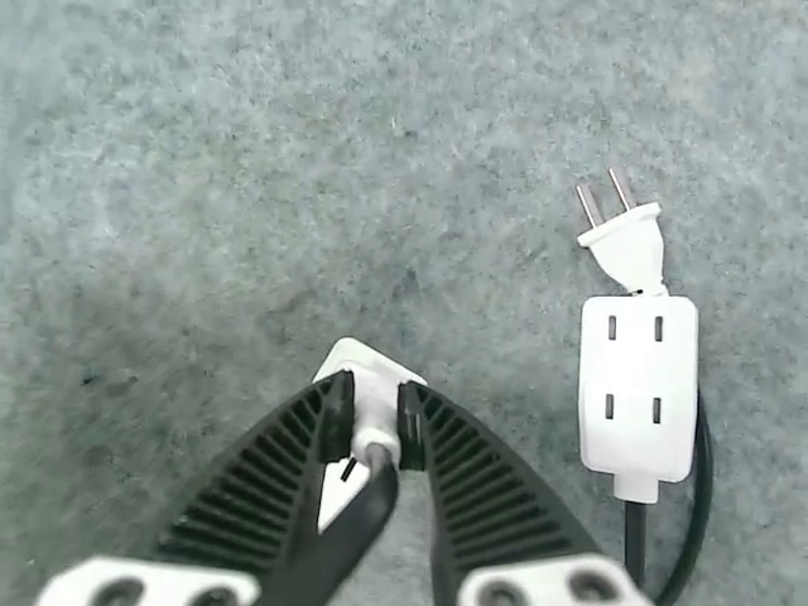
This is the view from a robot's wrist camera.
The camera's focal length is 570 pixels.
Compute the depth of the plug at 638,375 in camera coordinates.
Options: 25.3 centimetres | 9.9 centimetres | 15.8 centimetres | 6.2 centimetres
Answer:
15.8 centimetres
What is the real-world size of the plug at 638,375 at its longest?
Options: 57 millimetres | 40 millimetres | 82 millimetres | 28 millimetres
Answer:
57 millimetres
